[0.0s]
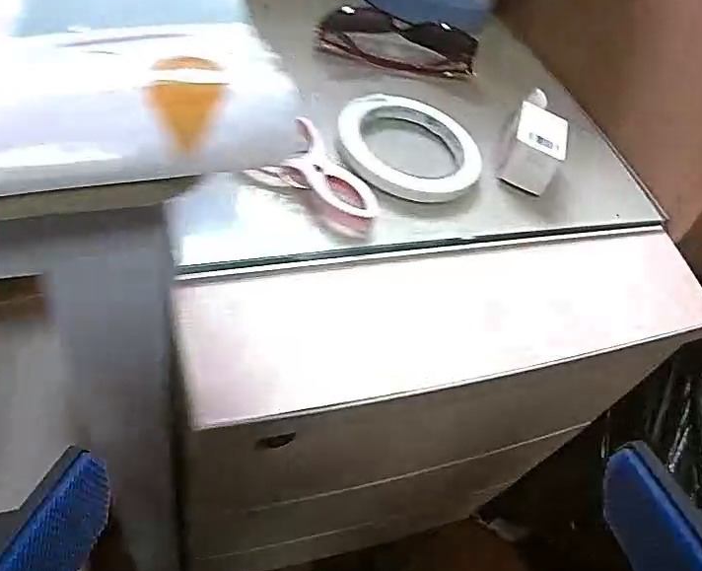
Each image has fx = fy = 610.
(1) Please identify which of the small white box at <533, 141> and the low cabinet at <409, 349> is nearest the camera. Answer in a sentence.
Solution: The low cabinet is closer to the camera.
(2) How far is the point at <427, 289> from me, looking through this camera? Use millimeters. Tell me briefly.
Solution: Somewhere near 361 millimetres.
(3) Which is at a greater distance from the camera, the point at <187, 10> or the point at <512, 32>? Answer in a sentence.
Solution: The point at <512, 32> lies farther out.
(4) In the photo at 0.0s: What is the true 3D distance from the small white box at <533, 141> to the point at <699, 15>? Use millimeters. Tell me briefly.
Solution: Close to 197 millimetres.
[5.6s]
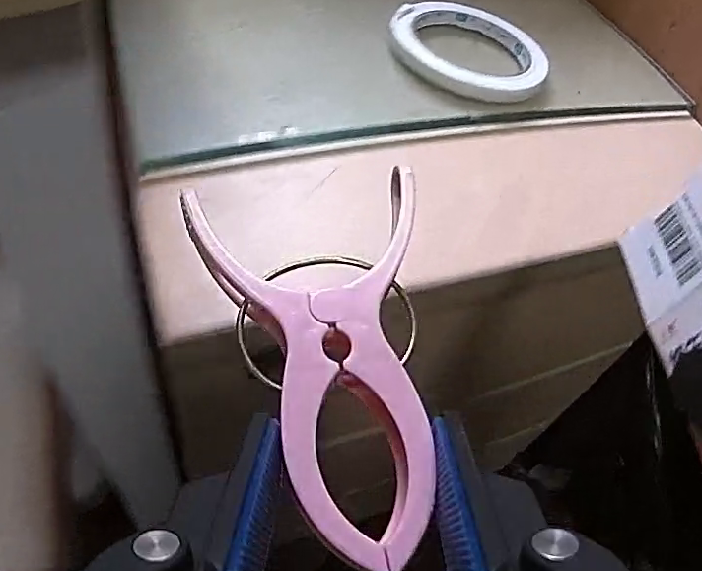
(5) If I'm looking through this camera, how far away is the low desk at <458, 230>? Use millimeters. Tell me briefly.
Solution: 285 millimetres, roughly.
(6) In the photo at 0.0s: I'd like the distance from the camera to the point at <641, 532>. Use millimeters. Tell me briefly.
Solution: 93 millimetres from the camera.
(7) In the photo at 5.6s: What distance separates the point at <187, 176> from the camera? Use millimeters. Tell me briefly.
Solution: About 271 millimetres from the camera.
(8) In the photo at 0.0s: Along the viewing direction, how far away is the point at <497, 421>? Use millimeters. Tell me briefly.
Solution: About 436 millimetres.
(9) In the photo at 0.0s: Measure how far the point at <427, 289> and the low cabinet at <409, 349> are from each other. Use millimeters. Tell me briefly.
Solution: approx 44 millimetres
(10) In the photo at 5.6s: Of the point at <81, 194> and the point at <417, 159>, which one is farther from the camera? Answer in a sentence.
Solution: That's the point at <417, 159>.
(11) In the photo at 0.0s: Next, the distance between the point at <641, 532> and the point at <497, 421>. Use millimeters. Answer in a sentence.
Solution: I get 353 millimetres.
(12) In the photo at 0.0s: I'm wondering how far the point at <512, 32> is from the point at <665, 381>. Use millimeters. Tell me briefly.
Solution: approx 412 millimetres
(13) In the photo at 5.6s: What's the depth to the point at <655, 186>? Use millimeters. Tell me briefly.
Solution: Roughly 340 millimetres.
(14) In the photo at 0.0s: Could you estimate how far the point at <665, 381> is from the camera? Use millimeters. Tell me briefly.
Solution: Around 548 millimetres.
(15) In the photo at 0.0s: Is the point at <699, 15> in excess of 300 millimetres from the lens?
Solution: Yes
